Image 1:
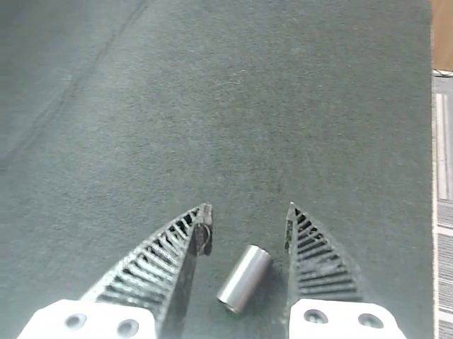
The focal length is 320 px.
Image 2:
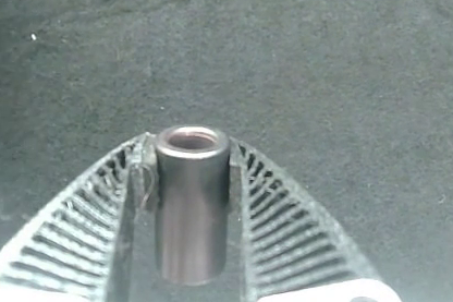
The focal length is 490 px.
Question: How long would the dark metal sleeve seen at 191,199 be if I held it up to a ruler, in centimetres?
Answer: 4.1 cm

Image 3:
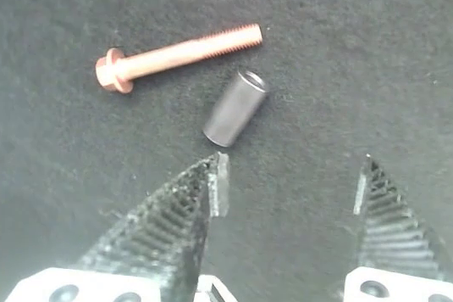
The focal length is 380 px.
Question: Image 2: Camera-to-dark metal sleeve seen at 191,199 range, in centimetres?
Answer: 12.3 cm

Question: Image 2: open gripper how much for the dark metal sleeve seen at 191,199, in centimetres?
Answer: 1.8 cm

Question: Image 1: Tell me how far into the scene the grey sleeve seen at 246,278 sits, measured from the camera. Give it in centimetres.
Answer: 16.2 cm

